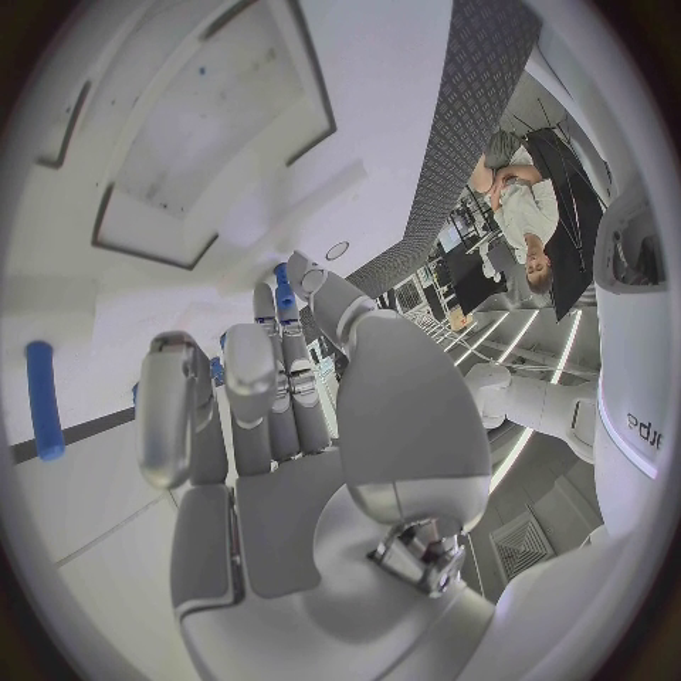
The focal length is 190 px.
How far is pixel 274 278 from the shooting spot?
0.458ft

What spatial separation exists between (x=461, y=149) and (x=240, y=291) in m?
0.205

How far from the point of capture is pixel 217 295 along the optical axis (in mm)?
116

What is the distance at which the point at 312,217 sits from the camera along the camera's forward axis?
10.5 cm

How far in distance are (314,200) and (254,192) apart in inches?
1.46

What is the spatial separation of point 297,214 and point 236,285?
59mm

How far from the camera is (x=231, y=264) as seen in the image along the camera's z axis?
0.099m

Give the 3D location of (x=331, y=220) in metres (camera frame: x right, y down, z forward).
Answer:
(-0.001, -0.064, 0.119)

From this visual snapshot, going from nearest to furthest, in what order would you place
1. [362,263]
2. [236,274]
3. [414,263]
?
1. [236,274]
2. [362,263]
3. [414,263]

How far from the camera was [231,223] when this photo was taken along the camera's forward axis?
73mm

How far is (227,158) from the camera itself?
4.0cm

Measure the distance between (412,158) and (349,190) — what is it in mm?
49

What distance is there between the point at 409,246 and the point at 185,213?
0.314m

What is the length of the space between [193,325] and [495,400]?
51.7cm

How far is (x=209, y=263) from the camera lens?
0.087 meters

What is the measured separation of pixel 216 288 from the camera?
10.9 centimetres

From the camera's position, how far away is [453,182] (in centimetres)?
15.2

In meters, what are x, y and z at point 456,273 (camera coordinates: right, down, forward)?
(1.881, -0.819, 2.504)

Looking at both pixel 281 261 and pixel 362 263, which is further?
pixel 362 263

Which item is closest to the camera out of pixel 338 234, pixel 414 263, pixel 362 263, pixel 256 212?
pixel 256 212

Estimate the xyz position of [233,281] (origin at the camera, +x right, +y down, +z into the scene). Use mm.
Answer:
(-66, -31, 114)

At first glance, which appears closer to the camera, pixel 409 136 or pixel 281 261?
pixel 409 136

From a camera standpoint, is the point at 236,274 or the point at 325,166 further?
the point at 236,274
